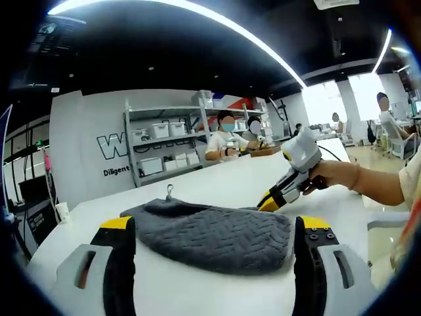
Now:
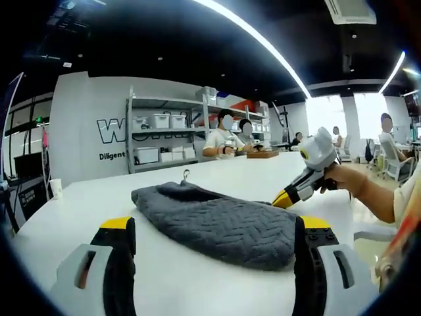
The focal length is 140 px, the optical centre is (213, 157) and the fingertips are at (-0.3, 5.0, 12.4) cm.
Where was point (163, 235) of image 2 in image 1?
[157, 254]
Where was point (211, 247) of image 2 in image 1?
[204, 260]
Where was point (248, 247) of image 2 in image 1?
[240, 256]
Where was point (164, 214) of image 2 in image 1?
[154, 233]
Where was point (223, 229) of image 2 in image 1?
[213, 241]
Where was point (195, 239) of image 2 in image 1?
[187, 255]
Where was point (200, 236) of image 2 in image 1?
[191, 252]
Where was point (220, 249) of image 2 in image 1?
[213, 262]
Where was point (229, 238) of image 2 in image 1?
[220, 250]
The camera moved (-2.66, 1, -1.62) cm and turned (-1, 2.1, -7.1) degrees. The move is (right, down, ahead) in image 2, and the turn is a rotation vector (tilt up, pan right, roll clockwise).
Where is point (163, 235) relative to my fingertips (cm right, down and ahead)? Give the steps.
In image 1: (157, 254)
Lens distortion: too large to triangulate
Depth ≈ 20.7 cm
Right of the camera ≈ -8.8 cm
Down from the camera ≈ 13.7 cm
From the fingertips = (right, down, depth) - fingertips = (-8.8, 13.7, 20.7) - (-0.3, 5.0, 12.4) = (-8.5, 8.7, 8.3) cm
Between the fingers? no
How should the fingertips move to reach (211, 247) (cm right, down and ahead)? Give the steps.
In image 1: (204, 260)
Lens distortion: too large to triangulate
Depth ≈ 15.6 cm
Right of the camera ≈ -0.2 cm
Down from the camera ≈ 11.7 cm
From the fingertips = (right, down, depth) - fingertips = (-0.2, 11.7, 15.6) - (-0.3, 5.0, 12.4) = (0.1, 6.7, 3.2) cm
Between the fingers? no
